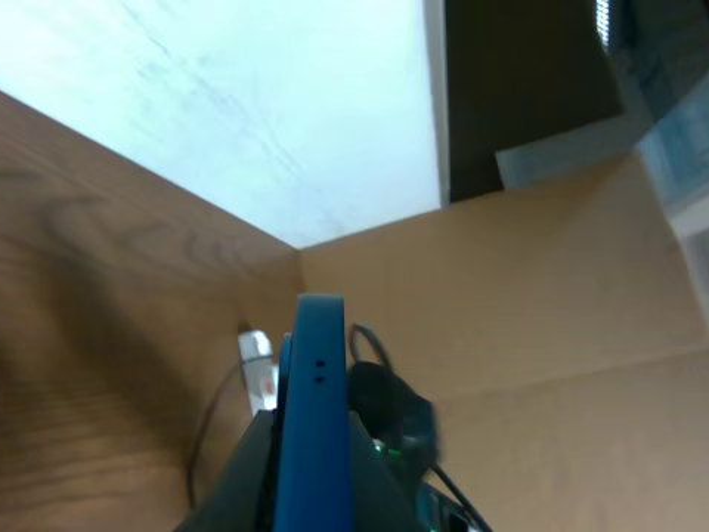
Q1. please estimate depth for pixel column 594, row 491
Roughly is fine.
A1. ~95 centimetres.

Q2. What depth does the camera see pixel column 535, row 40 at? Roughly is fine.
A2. ~69 centimetres.

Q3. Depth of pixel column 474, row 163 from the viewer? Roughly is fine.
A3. ~105 centimetres.

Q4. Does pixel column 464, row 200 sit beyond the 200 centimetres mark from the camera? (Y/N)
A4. N.

